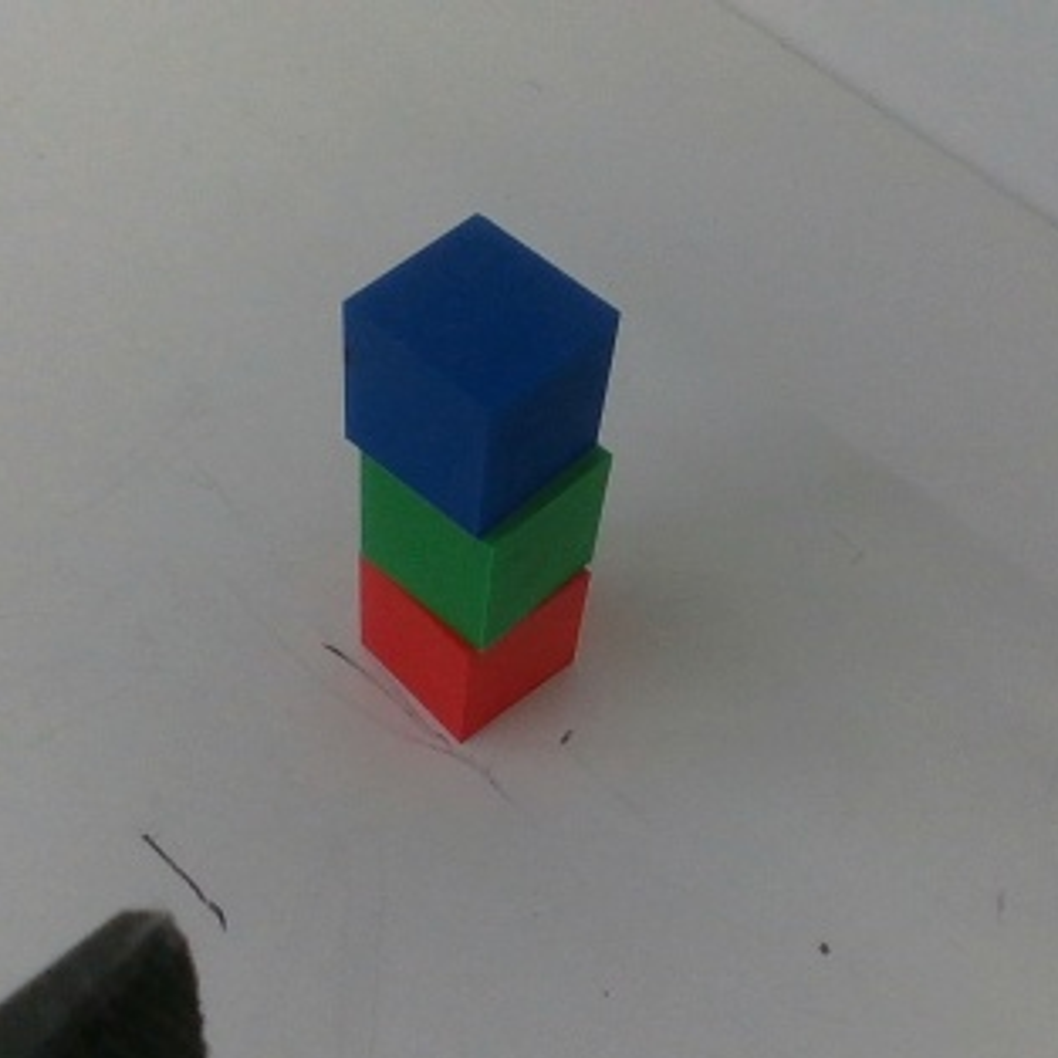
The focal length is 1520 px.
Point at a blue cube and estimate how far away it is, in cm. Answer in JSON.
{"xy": [474, 326], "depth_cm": 37.4}
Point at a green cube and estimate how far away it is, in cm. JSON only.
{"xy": [481, 579], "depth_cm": 41.6}
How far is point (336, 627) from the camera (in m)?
0.502
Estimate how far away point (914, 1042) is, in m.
0.440
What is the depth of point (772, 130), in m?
0.685
